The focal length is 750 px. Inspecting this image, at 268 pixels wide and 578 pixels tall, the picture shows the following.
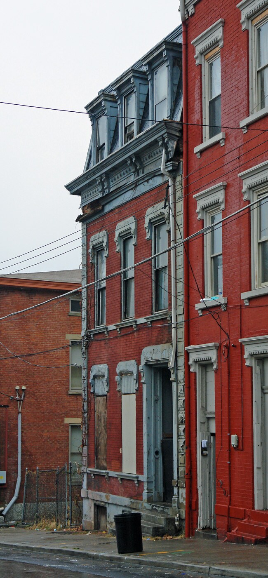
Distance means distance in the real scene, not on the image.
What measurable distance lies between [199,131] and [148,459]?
26.7 ft

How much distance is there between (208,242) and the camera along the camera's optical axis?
16.5m

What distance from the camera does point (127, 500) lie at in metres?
19.4

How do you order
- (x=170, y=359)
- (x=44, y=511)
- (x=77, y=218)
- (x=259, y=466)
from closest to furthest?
(x=259, y=466) → (x=170, y=359) → (x=77, y=218) → (x=44, y=511)

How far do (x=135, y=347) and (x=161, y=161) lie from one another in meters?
4.90

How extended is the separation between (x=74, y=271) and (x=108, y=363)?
16.2m

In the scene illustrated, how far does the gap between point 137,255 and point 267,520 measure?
845 centimetres

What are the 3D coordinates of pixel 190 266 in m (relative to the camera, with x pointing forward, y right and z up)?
(17.05, 1.29, 0.52)

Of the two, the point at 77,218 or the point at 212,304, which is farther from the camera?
the point at 77,218

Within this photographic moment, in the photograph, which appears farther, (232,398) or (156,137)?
(156,137)

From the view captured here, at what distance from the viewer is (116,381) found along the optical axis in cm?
2066

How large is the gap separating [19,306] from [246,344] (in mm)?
18998

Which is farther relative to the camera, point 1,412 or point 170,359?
point 1,412

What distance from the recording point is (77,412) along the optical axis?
3272 centimetres

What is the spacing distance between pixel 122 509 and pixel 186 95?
1075 cm

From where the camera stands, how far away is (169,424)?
18.9m

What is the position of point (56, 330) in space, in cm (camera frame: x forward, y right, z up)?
(3266, -339, -183)

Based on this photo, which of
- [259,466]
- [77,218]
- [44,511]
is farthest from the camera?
[44,511]

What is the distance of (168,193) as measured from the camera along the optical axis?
1808 cm

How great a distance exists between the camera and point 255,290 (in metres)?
14.4

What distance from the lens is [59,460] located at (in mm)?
31984

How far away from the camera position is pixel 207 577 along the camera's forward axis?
1084 cm

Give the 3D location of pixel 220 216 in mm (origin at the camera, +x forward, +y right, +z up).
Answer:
(16125, 1869, 1575)
